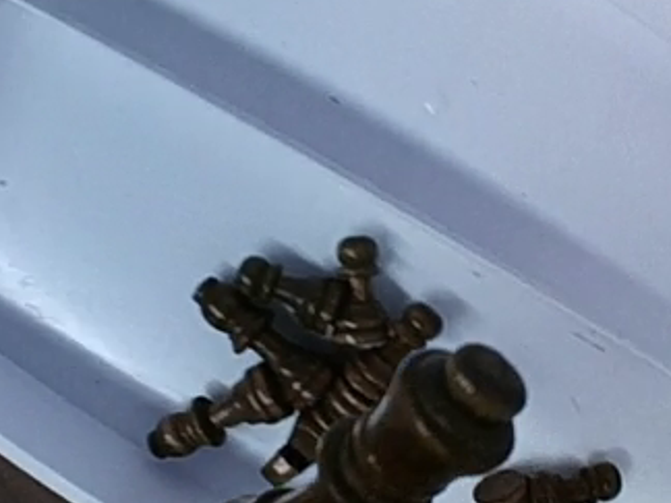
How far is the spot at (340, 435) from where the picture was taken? 7.1cm
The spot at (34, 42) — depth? 18.5cm
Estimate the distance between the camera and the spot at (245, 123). 17.8cm
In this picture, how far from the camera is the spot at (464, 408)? 6.5cm
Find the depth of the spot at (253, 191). 18.7cm
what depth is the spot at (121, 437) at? 19.2cm
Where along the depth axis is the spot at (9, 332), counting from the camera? 19.6cm
